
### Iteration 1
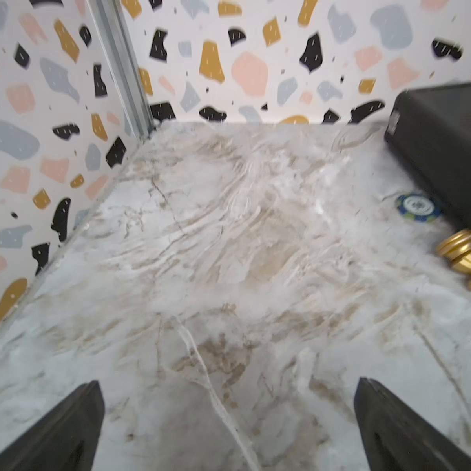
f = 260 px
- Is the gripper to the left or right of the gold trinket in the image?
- Left
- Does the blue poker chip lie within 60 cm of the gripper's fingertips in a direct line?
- Yep
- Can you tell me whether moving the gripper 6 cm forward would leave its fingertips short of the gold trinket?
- Yep

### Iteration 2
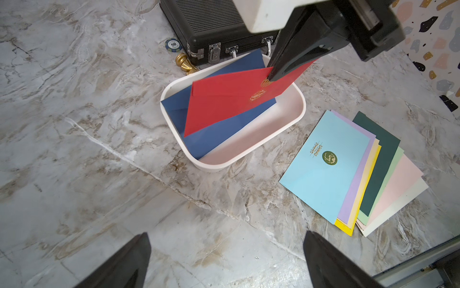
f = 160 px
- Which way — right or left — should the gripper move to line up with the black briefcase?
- Left
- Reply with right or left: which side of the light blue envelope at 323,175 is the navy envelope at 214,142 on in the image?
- Left
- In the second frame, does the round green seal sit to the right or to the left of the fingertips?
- Right
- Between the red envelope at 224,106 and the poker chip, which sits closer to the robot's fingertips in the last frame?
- The red envelope
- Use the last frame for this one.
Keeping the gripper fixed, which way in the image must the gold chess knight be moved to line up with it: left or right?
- Right
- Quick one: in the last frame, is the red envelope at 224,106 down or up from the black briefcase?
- Down
